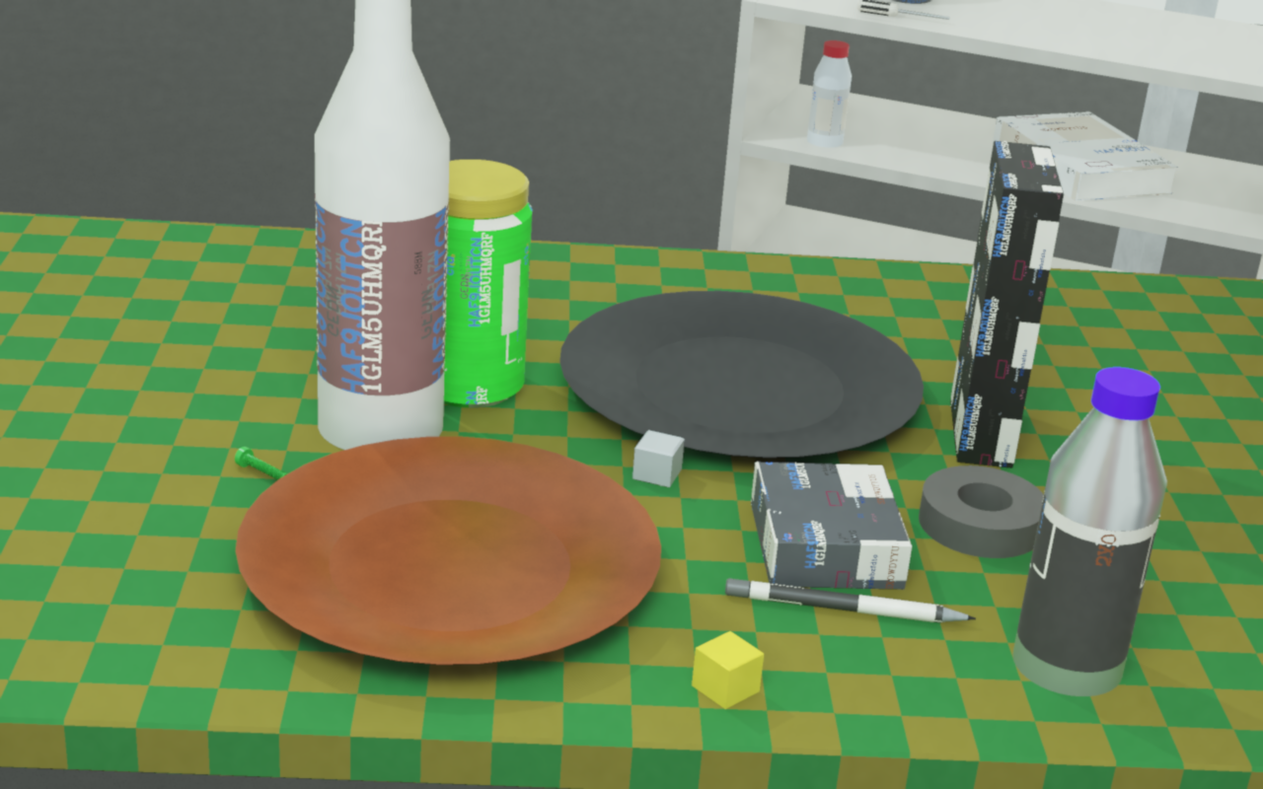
The jar @ 485,283 has a depth from the camera of 112.7 cm.
Measured in 3D, the distance from the pen @ 843,602 to the jar @ 485,283 is 30.0 cm.
From the lens, the box @ 1004,302 is about 109.9 cm away.
